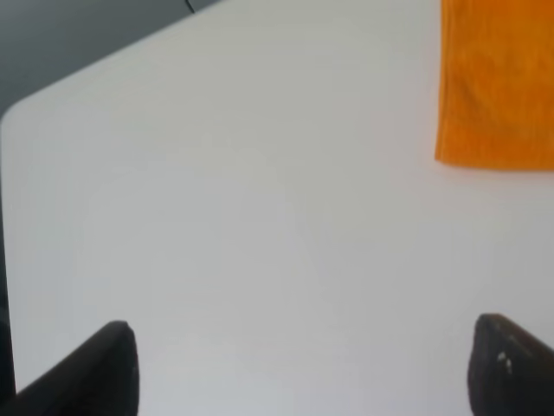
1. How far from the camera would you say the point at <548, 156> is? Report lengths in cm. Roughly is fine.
38
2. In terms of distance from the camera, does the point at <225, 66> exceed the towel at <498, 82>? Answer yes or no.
yes
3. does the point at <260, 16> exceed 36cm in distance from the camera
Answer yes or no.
yes
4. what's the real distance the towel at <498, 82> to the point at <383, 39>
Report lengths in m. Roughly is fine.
0.13
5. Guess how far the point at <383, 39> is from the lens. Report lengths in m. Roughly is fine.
0.49
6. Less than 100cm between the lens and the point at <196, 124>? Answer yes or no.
yes
